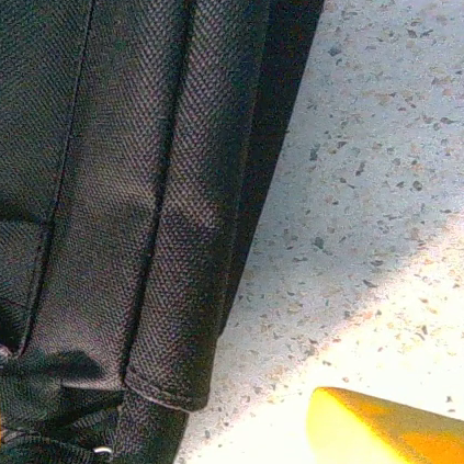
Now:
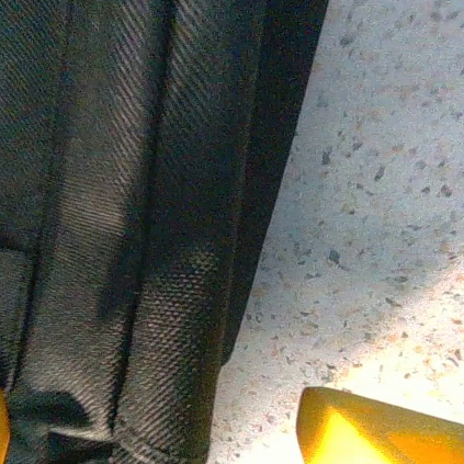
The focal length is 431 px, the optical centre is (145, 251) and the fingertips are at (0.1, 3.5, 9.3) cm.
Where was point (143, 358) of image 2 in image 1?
[154, 311]
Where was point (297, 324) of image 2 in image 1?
[284, 303]
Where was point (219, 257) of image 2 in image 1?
[225, 222]
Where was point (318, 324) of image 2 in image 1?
[303, 303]
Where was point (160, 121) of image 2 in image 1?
[176, 104]
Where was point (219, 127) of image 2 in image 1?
[227, 115]
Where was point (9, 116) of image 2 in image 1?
[26, 96]
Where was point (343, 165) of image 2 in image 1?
[329, 160]
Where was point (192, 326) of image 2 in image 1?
[200, 280]
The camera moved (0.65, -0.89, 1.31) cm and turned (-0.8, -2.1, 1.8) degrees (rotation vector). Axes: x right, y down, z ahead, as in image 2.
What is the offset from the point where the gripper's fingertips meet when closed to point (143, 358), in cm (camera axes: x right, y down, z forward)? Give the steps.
Same point in image 1: (154, 311)
Lens distortion: small
Without the rotation = (154, 311) rotated by (0.8, 2.1, -1.8) degrees = (172, 304)
Parallax in y = 304 − 358 = -54 px
Pixels from centre = 304 − 251 = 53 px
Depth = (focal length × move down − pixels from centre × move ahead) ÷ parallax = (431 × (-0.89) − 53 × 1.31) ÷ (-54) = (-383.59 − 69.43) ÷ (-54) = -453.02 ÷ (-54) = 8.4 cm
Right of the camera = (x − centre x) × depth ÷ focal length = (143 − 145) × 8.4 ÷ 431 = 0.0 cm
Down from the camera = (y − centre y) × depth ÷ focal length = (358 − 251) × 8.4 ÷ 431 = 2.1 cm
Offset = (right, down, depth) − fingertips = (0.0, 2.1, 8.4) − (0.1, 3.5, 9.3) = (-0.1, -1.4, -0.9) cm
Would closing now pinch that exact spot? maybe
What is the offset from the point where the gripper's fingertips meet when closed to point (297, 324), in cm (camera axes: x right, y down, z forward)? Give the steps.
Same point in image 1: (284, 303)
Lens distortion: small
Without the rotation = (284, 303) rotated by (0.8, 2.1, -1.8) degrees = (303, 293)
Parallax in y = 293 − 324 = -31 px
Pixels from centre = 293 − 251 = 42 px
Depth = (focal length × move down − pixels from centre × move ahead) ÷ parallax = (431 × (-0.89) − 42 × 1.31) ÷ (-31) = (-383.59 − 55.02) ÷ (-31) = -438.61 ÷ (-31) = 14.1 cm
Right of the camera = (x − centre x) × depth ÷ focal length = (297 − 145) × 14.1 ÷ 431 = 5.0 cm
Down from the camera = (y − centre y) × depth ÷ focal length = (324 − 251) × 14.1 ÷ 431 = 2.4 cm
Offset = (right, down, depth) − fingertips = (5.0, 2.4, 14.1) − (0.1, 3.5, 9.3) = (4.9, -1.1, 4.8) cm
Would closing now pinch that exact spot? no
